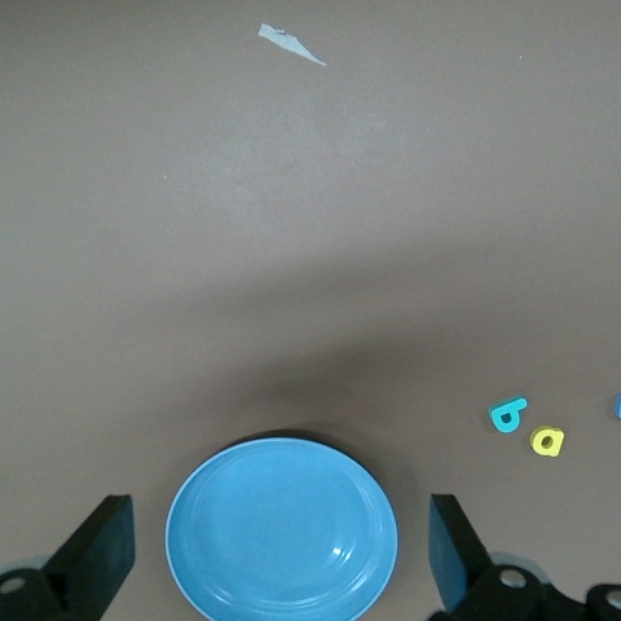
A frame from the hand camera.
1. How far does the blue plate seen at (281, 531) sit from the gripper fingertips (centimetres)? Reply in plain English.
The blue plate seen at (281, 531) lies roughly 30.9 cm from the fingertips.
